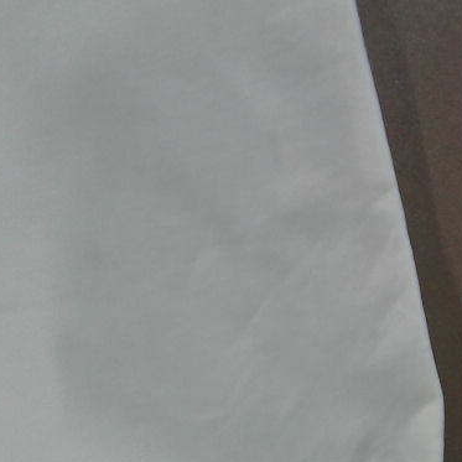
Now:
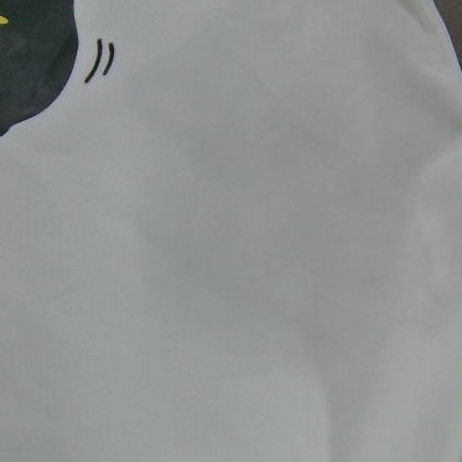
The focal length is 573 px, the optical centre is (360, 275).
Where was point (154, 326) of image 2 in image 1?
out of view
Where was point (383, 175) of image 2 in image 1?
[201, 26]
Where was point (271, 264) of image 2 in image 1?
[32, 149]
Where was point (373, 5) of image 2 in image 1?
out of view
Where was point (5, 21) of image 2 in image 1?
out of view
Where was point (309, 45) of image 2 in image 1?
out of view
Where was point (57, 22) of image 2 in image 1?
out of view
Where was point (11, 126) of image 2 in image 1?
out of view
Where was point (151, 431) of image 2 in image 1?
out of view
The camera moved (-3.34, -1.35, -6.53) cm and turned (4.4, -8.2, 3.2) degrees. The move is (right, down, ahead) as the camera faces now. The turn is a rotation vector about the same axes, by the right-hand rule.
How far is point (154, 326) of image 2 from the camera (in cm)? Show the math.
Match in image 1: out of view, so can't triangulate
Depth: about 25.3 cm
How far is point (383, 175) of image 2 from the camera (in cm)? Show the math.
Match in image 1: (201, 26)
Lens distortion: small
With the camera's turn undone = (201, 26) rotated by (-4.4, 8.2, -3.2) degrees = (278, 90)
Shift in x = 278 - 383 = -105 px
Pixels from centre = 278 - 360 = -82 px
Depth = (focal length * move right - pixels from centre * move ahead) / shift = (573 * (-3.34) - (-82) * (-6.53)) / (-105) = (-1913.82 - 535.46) / (-105) = -2449.28 / (-105) = 23.3 cm
